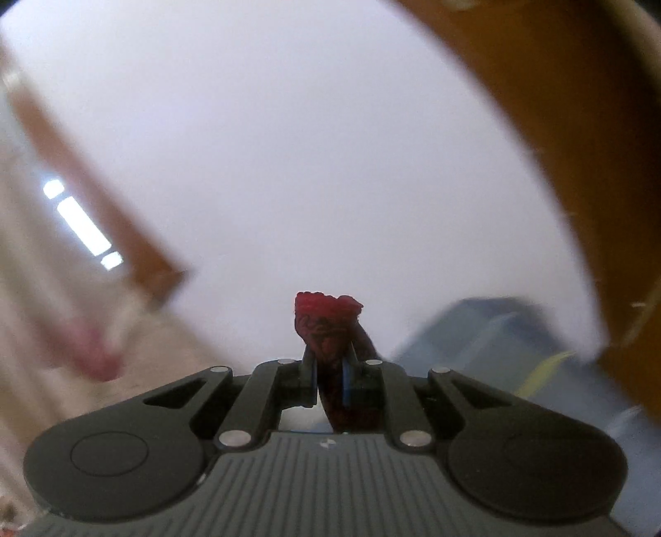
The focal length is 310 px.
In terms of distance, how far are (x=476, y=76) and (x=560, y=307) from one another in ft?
1.24

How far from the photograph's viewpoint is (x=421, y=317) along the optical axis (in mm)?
395

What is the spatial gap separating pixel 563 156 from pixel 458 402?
45.7 cm

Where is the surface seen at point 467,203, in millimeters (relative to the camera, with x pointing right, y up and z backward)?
(175, 95, -353)

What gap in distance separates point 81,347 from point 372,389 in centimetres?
52.1

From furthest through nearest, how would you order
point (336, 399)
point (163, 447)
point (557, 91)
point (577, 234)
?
point (577, 234), point (557, 91), point (336, 399), point (163, 447)

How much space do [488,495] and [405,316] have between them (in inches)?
14.39

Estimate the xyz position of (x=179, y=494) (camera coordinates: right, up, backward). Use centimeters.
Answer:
(-2.5, -3.6, -3.7)

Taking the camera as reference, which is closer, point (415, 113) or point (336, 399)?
point (336, 399)

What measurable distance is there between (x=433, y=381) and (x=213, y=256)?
34.2cm

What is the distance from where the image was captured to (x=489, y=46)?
0.946ft

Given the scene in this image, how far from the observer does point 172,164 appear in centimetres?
33.8

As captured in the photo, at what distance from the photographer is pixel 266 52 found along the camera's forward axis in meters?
0.30

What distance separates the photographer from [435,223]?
361 millimetres

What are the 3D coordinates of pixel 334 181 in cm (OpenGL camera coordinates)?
(0.7, 11.3, -34.8)

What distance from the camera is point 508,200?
1.148 ft

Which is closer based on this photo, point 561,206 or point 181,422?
point 181,422

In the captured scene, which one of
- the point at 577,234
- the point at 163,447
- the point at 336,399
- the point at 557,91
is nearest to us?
the point at 163,447

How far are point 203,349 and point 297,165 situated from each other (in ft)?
0.91

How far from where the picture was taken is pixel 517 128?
1.054 ft

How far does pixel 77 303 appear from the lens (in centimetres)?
37.4

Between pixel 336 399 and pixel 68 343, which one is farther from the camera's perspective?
pixel 68 343

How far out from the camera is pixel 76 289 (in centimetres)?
36.9
